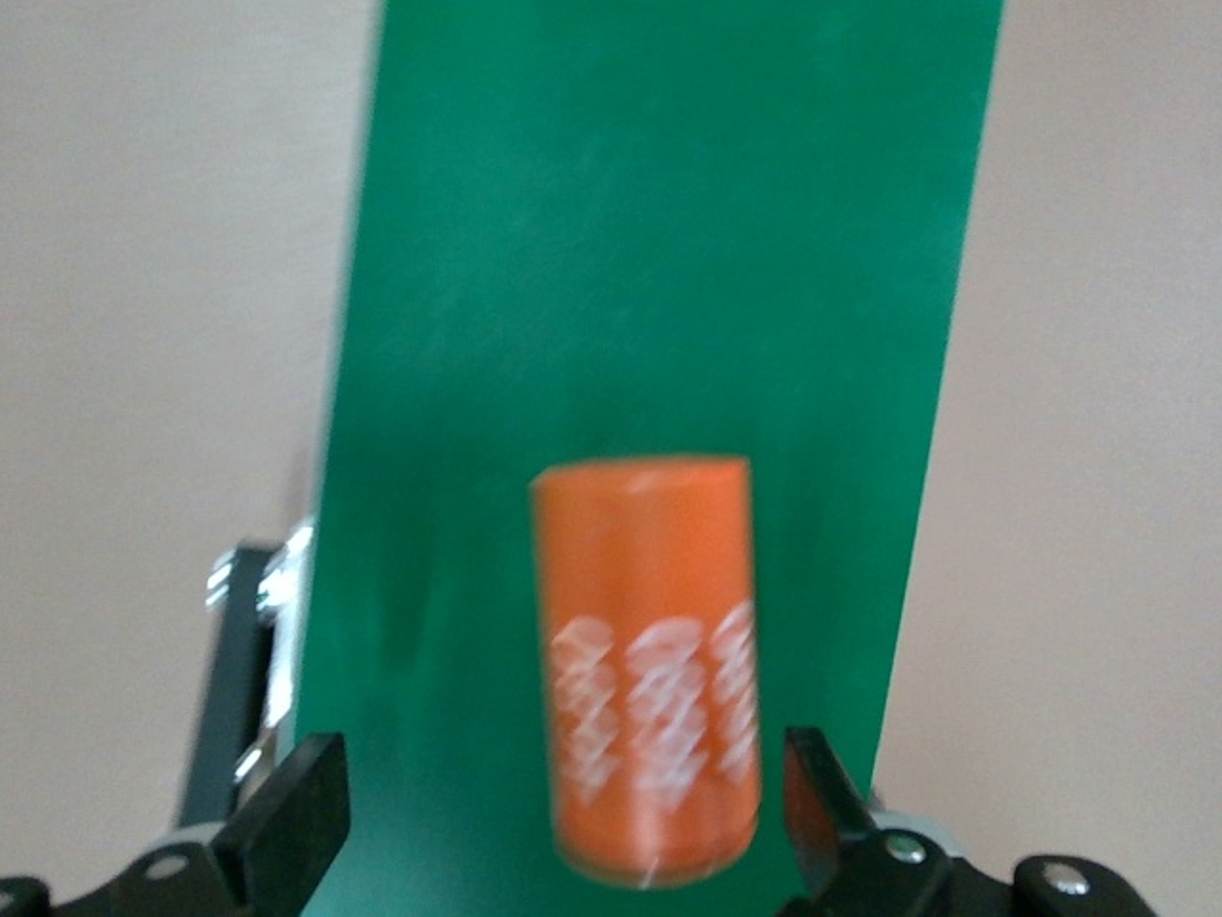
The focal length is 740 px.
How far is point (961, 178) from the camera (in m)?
0.18
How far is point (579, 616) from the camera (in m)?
0.14
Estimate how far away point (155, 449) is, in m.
0.23
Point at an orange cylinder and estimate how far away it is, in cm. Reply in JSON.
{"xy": [642, 539], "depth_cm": 13.6}
